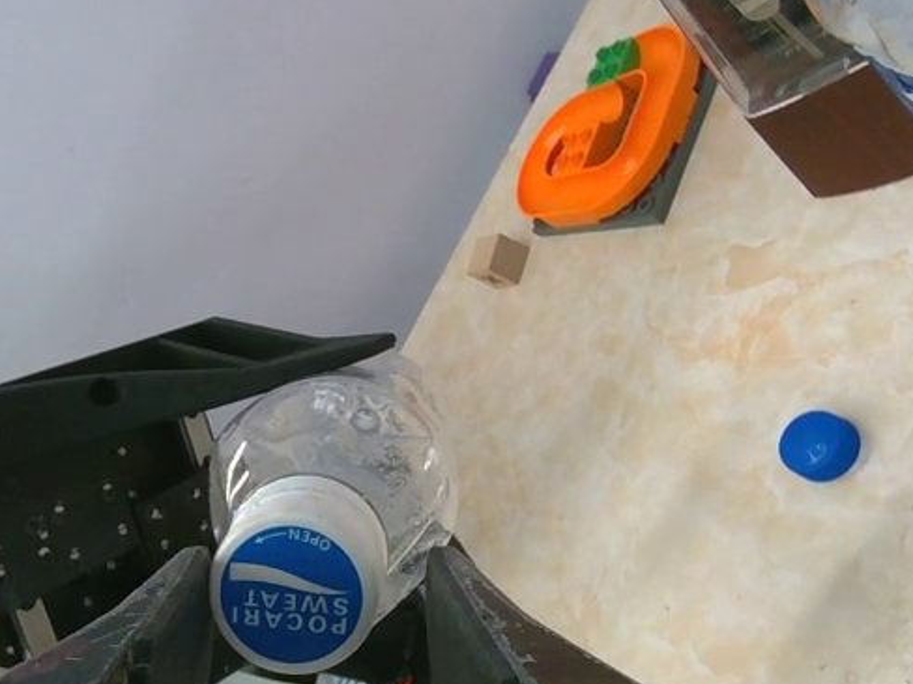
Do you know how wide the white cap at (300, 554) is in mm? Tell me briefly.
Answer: Probably around 28 millimetres.
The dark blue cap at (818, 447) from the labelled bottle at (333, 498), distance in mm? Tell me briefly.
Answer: I get 287 millimetres.
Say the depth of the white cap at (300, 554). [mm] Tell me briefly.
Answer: It's about 134 millimetres away.
